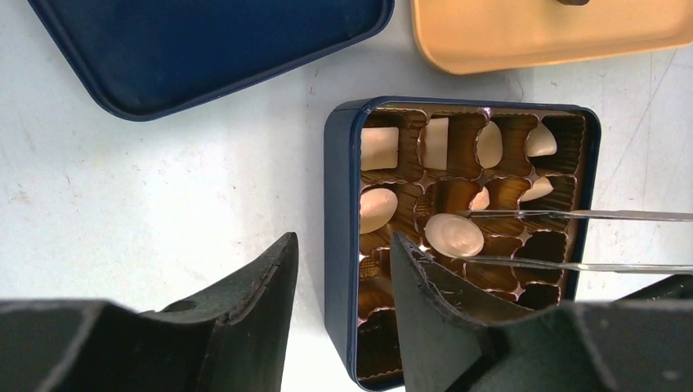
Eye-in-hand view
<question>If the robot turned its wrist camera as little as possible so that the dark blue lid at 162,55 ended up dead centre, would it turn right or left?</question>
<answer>left</answer>
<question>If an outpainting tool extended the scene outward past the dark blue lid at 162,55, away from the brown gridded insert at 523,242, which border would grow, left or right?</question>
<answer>left</answer>
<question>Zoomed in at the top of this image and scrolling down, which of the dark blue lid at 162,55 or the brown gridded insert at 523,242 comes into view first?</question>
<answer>the dark blue lid</answer>
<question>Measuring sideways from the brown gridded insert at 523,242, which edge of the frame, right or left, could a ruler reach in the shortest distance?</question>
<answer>right</answer>
